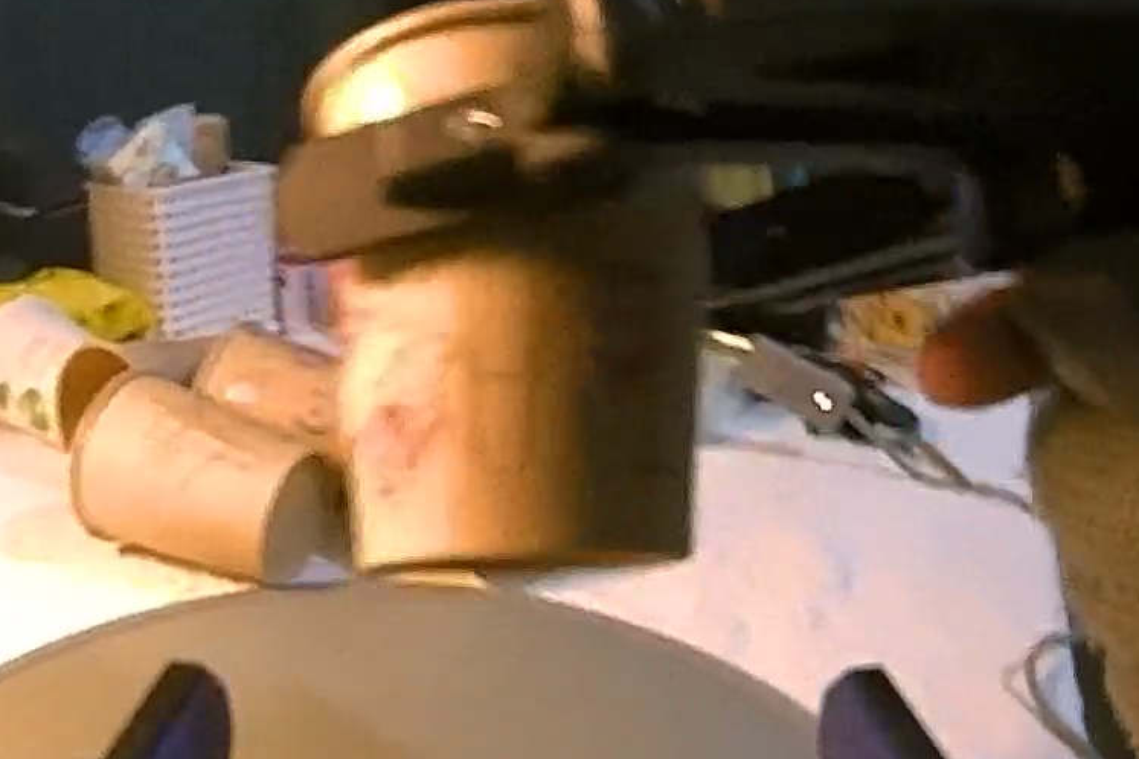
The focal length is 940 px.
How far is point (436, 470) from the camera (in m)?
0.132
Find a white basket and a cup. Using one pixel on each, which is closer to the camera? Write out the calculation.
White basket: pixel (197, 249), depth ≈ 55.2 cm
Cup: pixel (180, 476), depth ≈ 32.1 cm
Compare the depths: 32.1 < 55.2
Closer to the camera: cup
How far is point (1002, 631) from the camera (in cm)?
32.8
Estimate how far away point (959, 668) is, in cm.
30.8
